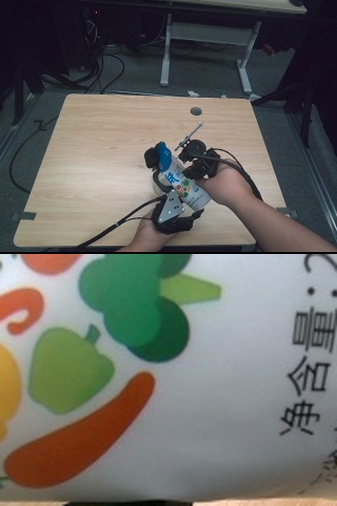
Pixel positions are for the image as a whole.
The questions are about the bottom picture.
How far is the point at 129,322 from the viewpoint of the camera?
0.055 metres

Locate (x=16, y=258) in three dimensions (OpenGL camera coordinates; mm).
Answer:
(-18, 15, -56)

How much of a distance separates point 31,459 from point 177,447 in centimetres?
2.1

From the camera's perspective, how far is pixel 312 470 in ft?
0.205

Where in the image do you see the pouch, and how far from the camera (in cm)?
(218, 335), 5.5 cm

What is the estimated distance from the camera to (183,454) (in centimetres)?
6.2

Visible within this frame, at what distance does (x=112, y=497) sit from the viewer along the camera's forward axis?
0.068m

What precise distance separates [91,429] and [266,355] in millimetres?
27

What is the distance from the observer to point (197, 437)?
6.1 centimetres

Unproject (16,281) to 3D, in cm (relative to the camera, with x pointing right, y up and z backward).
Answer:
(-1.8, 1.2, -5.6)

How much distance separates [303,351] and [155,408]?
0.022 m

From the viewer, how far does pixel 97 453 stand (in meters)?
0.063

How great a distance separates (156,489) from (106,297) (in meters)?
0.030

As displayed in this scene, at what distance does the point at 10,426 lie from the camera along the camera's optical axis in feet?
0.202

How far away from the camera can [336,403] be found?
57 mm
